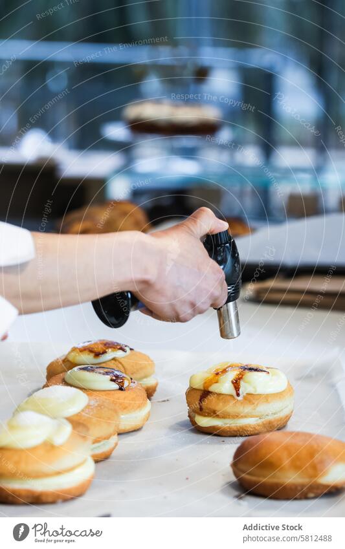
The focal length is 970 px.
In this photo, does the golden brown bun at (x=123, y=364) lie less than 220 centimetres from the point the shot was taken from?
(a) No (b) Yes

b

